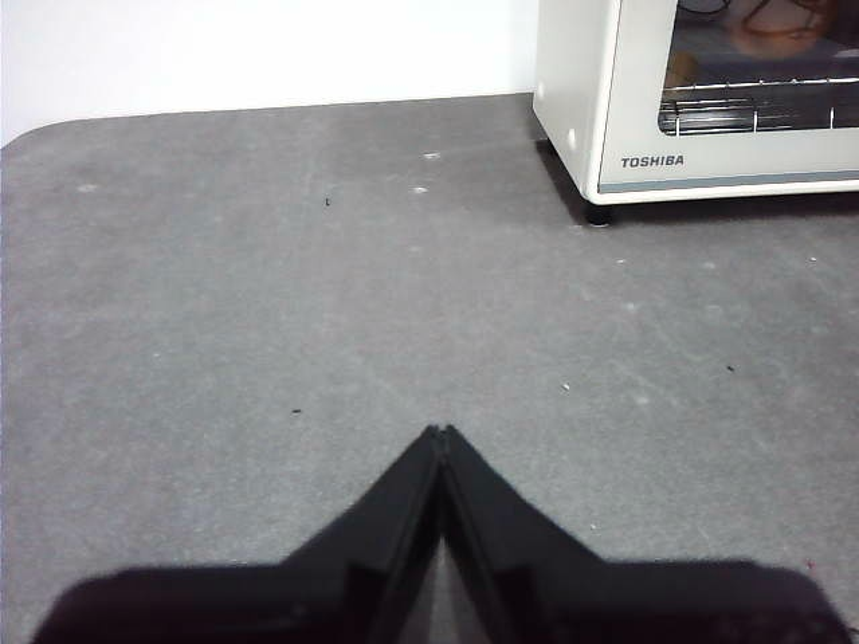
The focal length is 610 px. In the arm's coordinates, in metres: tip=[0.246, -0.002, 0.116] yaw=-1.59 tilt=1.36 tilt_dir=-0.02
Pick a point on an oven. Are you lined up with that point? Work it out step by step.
Oven: at (713, 101)
Going straight down, the gripper lands: below the image
Offset right in the image ≈ 0.168 m
Offset up in the image ≈ 0.300 m
Image right, in the arm's axes = (cos(yaw), sin(yaw)) = (cos(-1.59), sin(-1.59)) = (-0.019, -1.000)
Image up, in the arm's axes = (-sin(yaw), cos(yaw)) = (1.000, -0.019)
Move = offset right × image right + offset up × image up = 0.168 × (-0.019, -1.000) + 0.300 × (1.000, -0.019) = (0.297, -0.174) m
Target = tip + move = (0.246, -0.002) + (0.297, -0.174) = (0.543, -0.176) m
Distance to move = √(0.297² + (-0.174)²) = 0.344 m
Lined up (within 0.02 m)? 0.344 ≥ 0.02, so no
